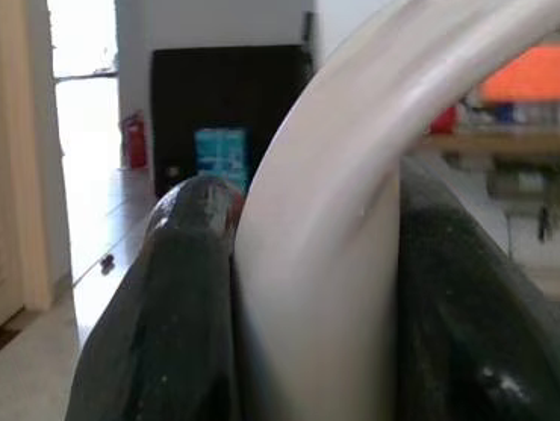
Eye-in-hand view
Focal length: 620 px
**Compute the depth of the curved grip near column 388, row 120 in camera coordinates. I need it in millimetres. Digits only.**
63

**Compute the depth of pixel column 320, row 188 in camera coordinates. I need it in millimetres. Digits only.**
64

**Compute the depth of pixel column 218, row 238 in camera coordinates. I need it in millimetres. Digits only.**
73

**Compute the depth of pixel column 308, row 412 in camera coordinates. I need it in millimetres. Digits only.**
71

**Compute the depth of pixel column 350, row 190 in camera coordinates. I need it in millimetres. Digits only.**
63

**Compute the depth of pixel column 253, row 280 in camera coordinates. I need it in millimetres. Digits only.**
68

